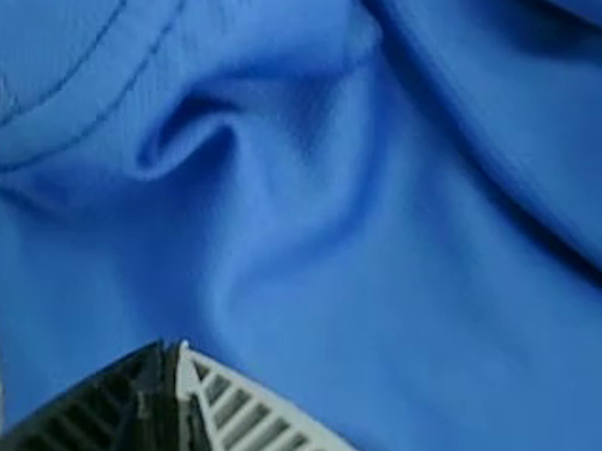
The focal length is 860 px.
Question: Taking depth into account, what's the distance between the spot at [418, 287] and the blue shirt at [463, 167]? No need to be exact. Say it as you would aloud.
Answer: Two centimetres

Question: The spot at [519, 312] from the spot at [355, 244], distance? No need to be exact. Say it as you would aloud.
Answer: Three centimetres

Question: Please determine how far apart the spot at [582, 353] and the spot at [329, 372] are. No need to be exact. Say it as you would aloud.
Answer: Four centimetres

